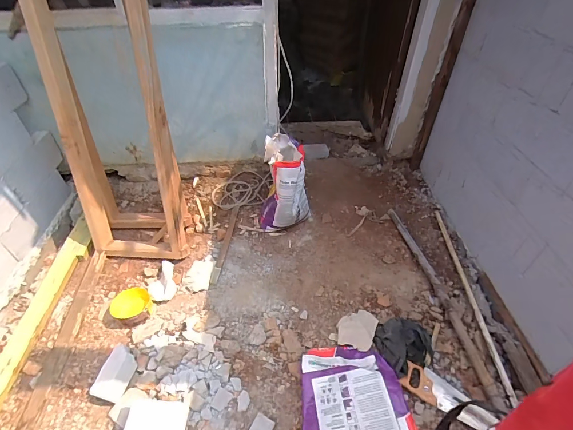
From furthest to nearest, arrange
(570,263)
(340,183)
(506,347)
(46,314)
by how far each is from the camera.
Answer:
(340,183) → (46,314) → (506,347) → (570,263)

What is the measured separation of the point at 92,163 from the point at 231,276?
967 mm

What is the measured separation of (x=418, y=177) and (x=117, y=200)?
2.038 m

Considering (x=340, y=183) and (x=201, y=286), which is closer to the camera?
(x=201, y=286)

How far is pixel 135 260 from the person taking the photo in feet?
5.690

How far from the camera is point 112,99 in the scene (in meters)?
1.815

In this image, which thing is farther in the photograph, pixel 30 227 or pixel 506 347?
pixel 30 227

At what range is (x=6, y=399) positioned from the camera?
1273 mm

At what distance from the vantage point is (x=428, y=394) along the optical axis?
1218 mm

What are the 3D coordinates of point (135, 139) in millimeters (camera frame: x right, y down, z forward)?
(-959, -479, 2027)

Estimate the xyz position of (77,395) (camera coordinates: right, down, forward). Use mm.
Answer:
(-839, 727, 1279)

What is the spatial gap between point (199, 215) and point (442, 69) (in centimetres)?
172.0

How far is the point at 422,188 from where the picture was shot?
2165 mm

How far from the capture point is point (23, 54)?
1682 millimetres

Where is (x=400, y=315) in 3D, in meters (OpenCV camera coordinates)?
(0.542, 0.479, 1.522)

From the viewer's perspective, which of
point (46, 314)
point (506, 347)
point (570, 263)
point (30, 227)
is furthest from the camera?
point (30, 227)

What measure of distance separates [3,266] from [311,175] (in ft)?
5.940

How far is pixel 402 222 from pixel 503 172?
0.632 meters

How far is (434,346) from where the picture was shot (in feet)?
4.574

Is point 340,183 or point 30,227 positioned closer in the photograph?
point 30,227

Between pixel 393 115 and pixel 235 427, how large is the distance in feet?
6.446

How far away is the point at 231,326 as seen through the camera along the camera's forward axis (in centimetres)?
146.3

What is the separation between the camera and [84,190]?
1.607 m
